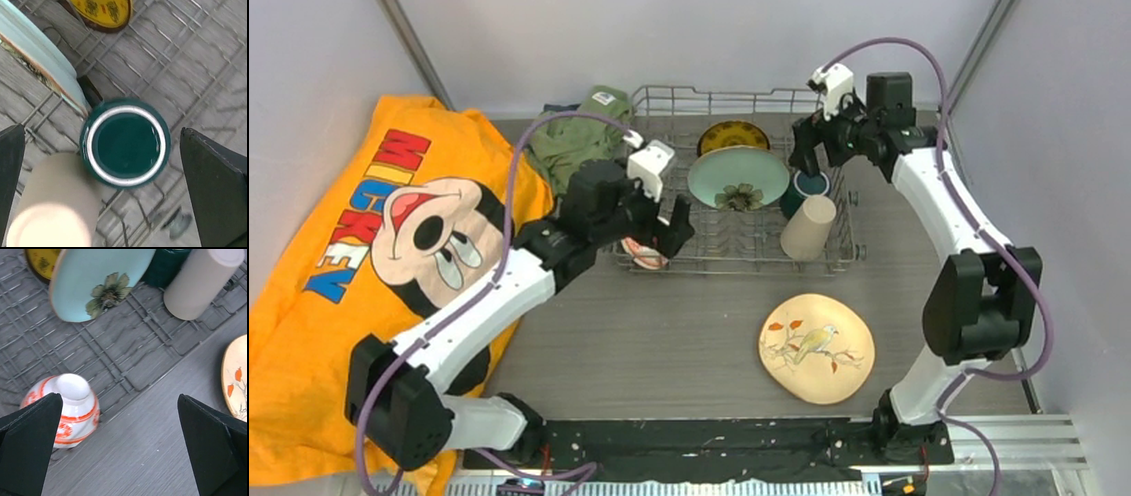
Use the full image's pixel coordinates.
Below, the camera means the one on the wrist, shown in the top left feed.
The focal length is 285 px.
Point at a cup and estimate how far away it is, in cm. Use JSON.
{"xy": [51, 232], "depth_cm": 19.8}
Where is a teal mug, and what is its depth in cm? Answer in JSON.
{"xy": [124, 141], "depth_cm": 25.2}
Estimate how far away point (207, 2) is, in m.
0.358
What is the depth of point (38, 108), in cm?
33.9
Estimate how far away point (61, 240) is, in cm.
19.8
